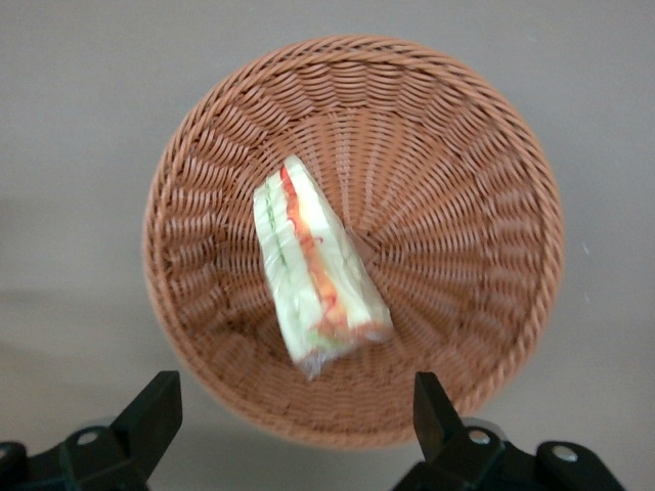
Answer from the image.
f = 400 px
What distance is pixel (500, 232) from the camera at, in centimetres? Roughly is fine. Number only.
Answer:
30
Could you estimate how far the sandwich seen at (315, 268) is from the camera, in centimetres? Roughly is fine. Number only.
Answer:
23
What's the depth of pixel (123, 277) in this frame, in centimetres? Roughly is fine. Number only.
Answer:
34
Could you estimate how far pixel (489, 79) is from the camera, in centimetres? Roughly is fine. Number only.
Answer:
31
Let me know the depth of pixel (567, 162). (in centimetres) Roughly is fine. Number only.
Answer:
32
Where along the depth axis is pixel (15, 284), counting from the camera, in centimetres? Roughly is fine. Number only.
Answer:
34
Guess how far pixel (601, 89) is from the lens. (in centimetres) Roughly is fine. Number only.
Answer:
31
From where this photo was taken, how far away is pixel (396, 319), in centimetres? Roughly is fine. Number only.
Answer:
33
